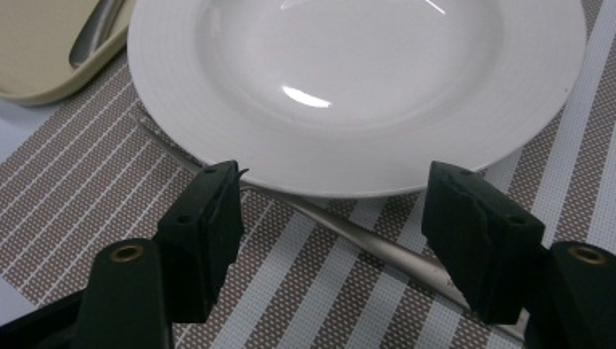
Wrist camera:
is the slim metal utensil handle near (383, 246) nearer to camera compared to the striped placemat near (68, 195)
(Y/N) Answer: Y
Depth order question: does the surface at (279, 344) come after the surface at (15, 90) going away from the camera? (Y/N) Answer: N
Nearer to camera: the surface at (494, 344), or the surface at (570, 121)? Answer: the surface at (494, 344)
